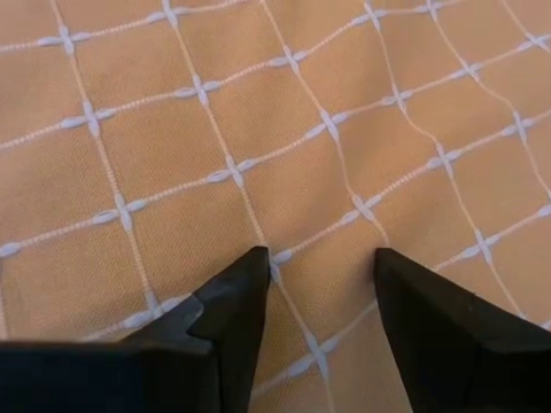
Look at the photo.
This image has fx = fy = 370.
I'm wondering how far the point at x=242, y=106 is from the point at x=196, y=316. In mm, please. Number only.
74
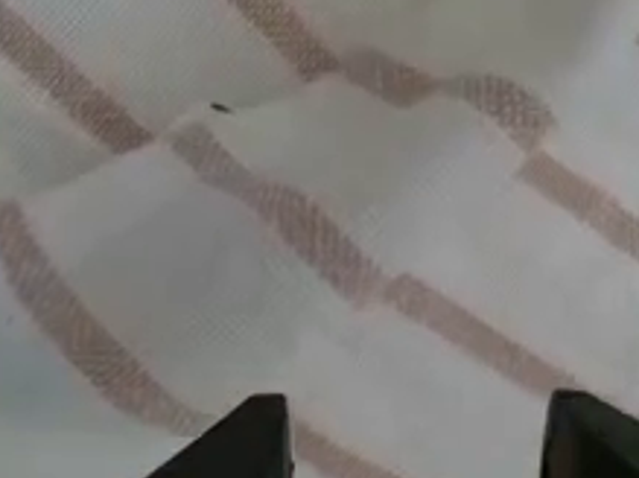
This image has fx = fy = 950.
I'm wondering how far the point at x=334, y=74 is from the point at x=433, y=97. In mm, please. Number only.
19
